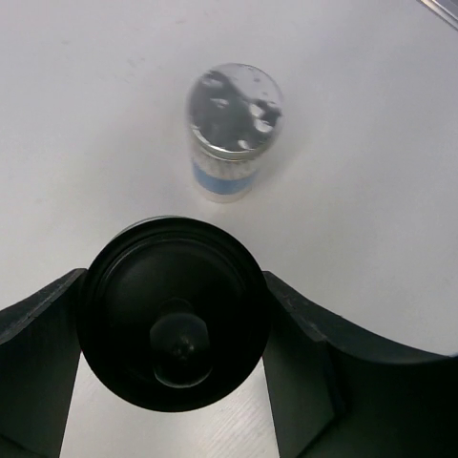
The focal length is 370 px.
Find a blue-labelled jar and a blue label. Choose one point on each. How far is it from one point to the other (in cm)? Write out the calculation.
Blue-labelled jar: at (234, 107), depth ≈ 20.5 cm
Blue label: at (215, 185), depth ≈ 28.3 cm
Offset across the image ≈ 3.3 cm
Depth offset = 28.3 − 20.5 = 7.8 cm
Straight-line distance = √(offset across the image² + depth offset²) = √(3.3² + 7.8²) = 8.5 cm
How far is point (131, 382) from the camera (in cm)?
11.6
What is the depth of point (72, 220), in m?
0.354
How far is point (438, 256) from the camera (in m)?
0.337
